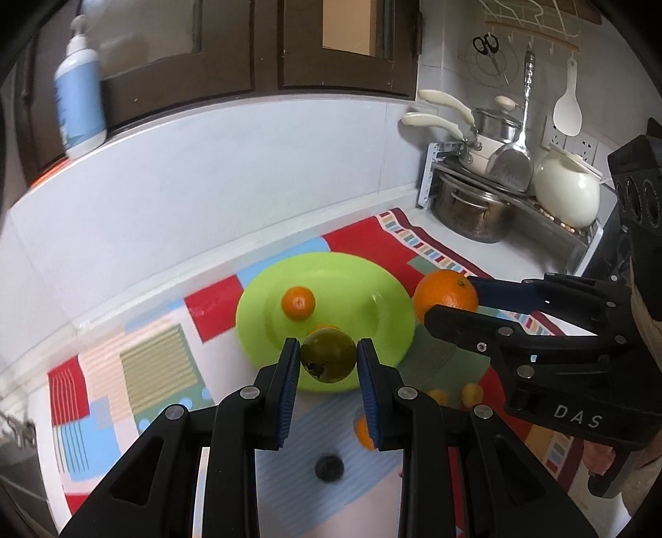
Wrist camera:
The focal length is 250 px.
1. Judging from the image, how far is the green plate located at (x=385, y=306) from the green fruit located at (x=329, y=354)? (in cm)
21.9
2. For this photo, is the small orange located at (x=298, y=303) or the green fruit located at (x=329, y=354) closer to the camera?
green fruit
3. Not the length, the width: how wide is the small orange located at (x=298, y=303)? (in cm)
4.0
